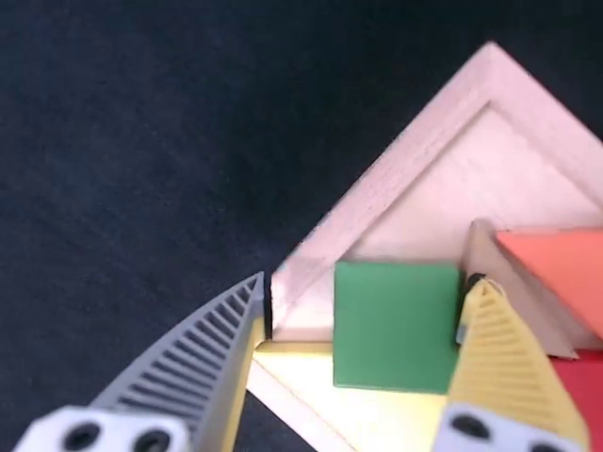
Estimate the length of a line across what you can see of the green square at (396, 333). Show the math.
Actual size ≈ 3.7 cm
Edge pixels: (395, 390), (398, 263)
Size in the image = √((398 - 395)² + (390 - 263)²) = 127 px
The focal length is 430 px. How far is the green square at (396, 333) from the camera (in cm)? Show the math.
Distance = focal length × actual size / size in the image = 430 × 3.7 / 127 = 12.5 cm
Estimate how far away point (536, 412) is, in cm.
7.8
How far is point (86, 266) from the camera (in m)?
0.142
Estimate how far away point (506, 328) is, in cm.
9.8
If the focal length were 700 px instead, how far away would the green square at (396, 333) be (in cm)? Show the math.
Distance = focal length × actual size / size in the image = 700 × 3.7 / 127 = 20.4 cm
